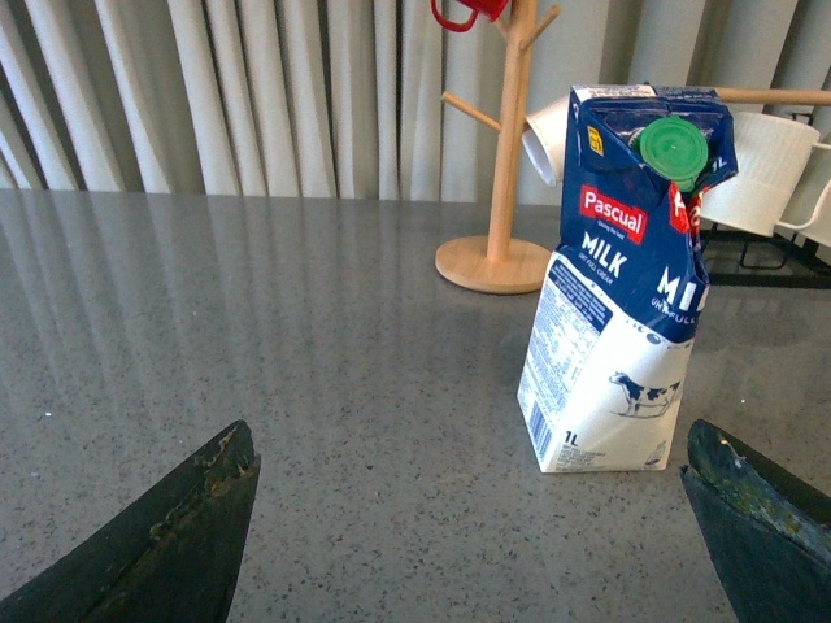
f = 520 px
Prompt: Forward gap along the gripper's axis between gripper tips and the green cap at (670, 143)? (in cm) A rough figure will do.
Response: roughly 15 cm

Prompt: In its own camera frame, must the tool tip rise or drop to point straight at the green cap at (670, 143)?
Response: up

Prompt: So is the wooden stand at (495, 262) left of the fingers, or right of them?
Response: right

Prompt: Where does the green cap at (670, 143) sit laterally compared with the fingertips? (in cm) A rough figure will do.
Response: right by 10 cm

